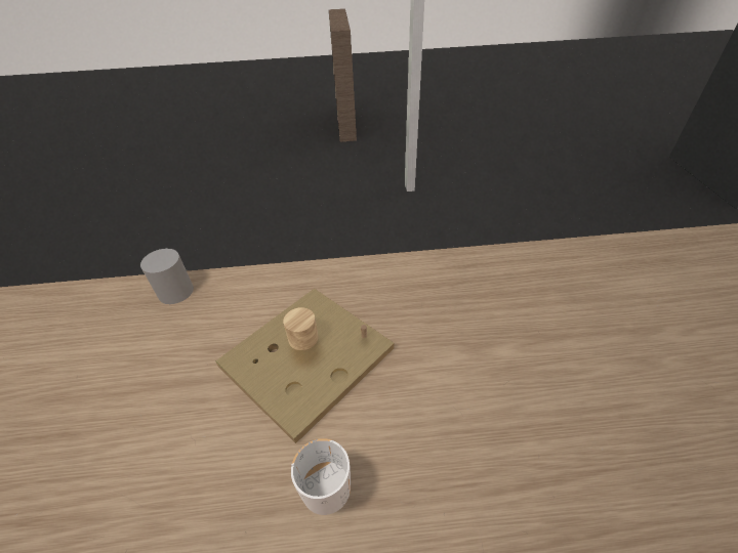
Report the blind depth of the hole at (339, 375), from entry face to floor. 0.5 centimeters
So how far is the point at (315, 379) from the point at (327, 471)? 9.7 centimeters
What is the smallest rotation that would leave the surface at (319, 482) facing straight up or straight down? 0°
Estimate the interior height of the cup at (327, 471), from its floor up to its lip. 4.2 centimeters
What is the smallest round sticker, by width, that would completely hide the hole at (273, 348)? 1.3 centimeters
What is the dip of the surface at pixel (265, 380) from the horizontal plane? 0°
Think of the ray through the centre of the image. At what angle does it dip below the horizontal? 44°
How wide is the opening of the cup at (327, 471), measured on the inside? 4.5 centimeters
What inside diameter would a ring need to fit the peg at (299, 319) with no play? 3.5 centimeters
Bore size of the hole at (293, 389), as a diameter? 1.8 centimeters
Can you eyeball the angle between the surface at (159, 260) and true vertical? 90°
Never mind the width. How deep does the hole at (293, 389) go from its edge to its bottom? 0.4 centimeters
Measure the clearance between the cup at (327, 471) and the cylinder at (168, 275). 29.2 centimeters
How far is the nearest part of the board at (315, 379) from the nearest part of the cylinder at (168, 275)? 12.5 centimeters
